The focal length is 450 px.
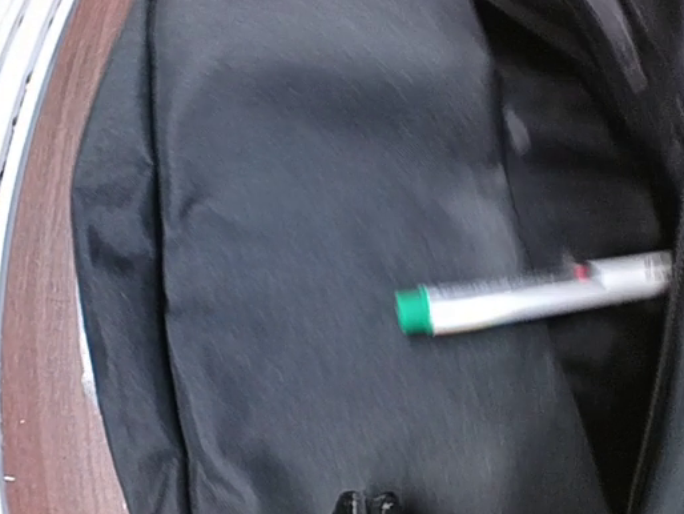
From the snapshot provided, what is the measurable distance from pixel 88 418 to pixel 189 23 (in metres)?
0.172

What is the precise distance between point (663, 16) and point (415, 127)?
0.232 feet

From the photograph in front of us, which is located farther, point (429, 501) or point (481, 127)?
point (481, 127)

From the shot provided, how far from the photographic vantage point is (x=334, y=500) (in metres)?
0.092

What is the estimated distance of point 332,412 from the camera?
103 millimetres

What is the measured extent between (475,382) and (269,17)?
0.120 meters

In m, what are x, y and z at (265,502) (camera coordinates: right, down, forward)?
(-0.018, 0.057, 0.094)

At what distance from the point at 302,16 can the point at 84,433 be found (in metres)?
0.195

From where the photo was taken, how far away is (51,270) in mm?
193

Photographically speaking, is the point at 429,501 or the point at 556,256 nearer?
the point at 429,501

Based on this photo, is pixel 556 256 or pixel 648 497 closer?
pixel 648 497

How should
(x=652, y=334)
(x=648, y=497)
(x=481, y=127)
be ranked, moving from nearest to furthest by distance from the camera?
(x=648, y=497) < (x=652, y=334) < (x=481, y=127)

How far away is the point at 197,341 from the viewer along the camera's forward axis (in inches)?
4.53

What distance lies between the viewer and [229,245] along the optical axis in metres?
0.122

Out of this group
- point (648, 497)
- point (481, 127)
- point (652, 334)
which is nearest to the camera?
point (648, 497)

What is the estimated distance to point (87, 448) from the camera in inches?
6.87

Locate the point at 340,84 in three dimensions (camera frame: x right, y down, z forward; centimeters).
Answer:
(-0.1, -4.8, 12.0)

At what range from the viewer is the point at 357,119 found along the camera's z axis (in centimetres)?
12.0

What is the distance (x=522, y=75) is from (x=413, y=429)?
114 mm

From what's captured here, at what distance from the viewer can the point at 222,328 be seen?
11.5cm

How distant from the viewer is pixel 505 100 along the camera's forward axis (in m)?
0.133

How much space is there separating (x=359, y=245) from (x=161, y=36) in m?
0.098

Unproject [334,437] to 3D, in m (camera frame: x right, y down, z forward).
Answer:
(-0.002, 0.042, 0.100)
